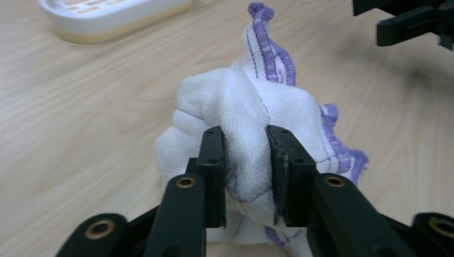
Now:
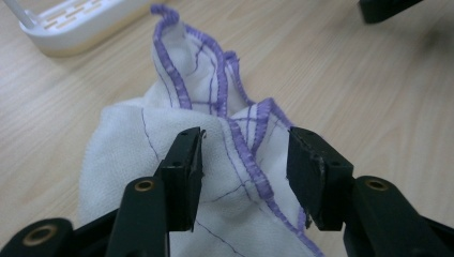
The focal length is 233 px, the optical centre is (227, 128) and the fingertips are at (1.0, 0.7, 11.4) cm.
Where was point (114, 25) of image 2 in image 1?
[140, 21]
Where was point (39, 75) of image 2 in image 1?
[53, 57]
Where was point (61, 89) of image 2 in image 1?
[81, 74]
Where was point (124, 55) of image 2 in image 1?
[150, 51]
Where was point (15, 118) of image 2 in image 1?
[24, 98]
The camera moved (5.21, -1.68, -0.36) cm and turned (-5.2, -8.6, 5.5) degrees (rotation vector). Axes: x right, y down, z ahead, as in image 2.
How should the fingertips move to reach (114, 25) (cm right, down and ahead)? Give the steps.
Match in image 1: (140, 21)
Lens distortion: small
Without the rotation = (140, 21) rotated by (5.2, 8.6, -5.5) degrees = (164, 7)
Parallax in x = 164 − 114 = 50 px
Pixels from centre = 164 − 227 = -63 px
Depth = (focal length × move right − pixels from centre × move ahead) / parallax = (233 × 5.21 − (-63) × (-0.36)) / 50 = (1213.93 − 22.68) / 50 = 1191.25 / 50 = 23.8 cm
Right of the camera ≈ -11.7 cm
Down from the camera ≈ -10.7 cm
Offset = (right, down, depth) − fingertips = (-11.7, -10.7, 23.8) − (1.0, 0.7, 11.4) = (-12.7, -11.4, 12.4) cm
Between the fingers? no
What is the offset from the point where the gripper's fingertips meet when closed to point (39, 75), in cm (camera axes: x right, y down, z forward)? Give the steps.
Match in image 1: (53, 57)
Lens distortion: small
Without the rotation = (53, 57) rotated by (5.2, 8.6, -5.5) degrees = (92, 56)
Parallax in x = 92 − 39 = 53 px
Pixels from centre = 92 − 227 = -135 px
Depth = (focal length × move right − pixels from centre × move ahead) / parallax = (233 × 5.21 − (-135) × (-0.36)) / 53 = (1213.93 − 48.6) / 53 = 1165.33 / 53 = 22.0 cm
Right of the camera ≈ -18.0 cm
Down from the camera ≈ -5.1 cm
Offset = (right, down, depth) − fingertips = (-18.0, -5.1, 22.0) − (1.0, 0.7, 11.4) = (-19.0, -5.8, 10.6) cm
Between the fingers? no
